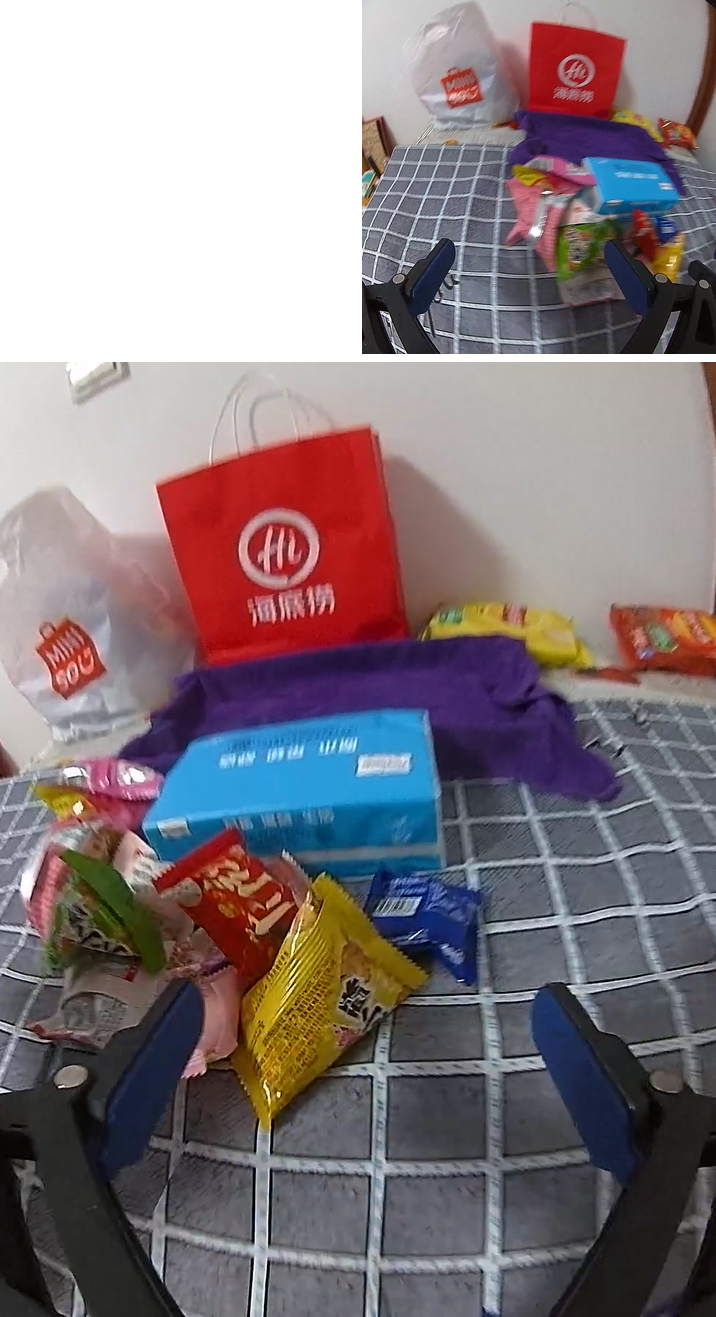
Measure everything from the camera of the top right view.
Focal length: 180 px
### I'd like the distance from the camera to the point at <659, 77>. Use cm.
45.7

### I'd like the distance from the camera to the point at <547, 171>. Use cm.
21.7

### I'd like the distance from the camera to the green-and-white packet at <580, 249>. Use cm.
16.7

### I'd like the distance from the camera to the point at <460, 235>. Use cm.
20.3

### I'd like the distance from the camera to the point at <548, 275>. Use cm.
18.0

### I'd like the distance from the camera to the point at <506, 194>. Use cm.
26.6

